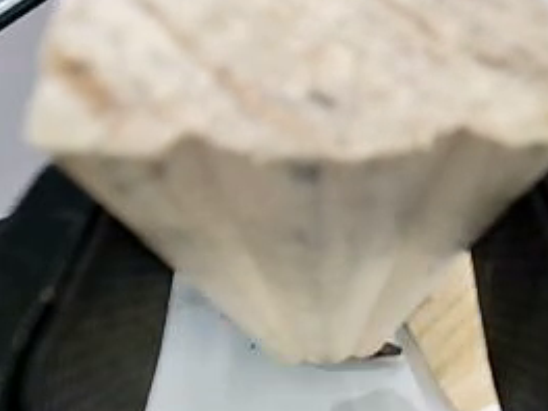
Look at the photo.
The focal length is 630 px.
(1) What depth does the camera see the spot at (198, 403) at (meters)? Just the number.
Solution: 0.395
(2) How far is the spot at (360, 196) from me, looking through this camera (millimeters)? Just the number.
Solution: 64
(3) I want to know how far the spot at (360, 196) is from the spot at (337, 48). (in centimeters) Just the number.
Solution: 1.5
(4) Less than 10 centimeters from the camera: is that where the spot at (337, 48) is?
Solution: yep
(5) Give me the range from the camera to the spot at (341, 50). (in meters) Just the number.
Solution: 0.059
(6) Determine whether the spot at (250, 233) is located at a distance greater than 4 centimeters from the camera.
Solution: yep
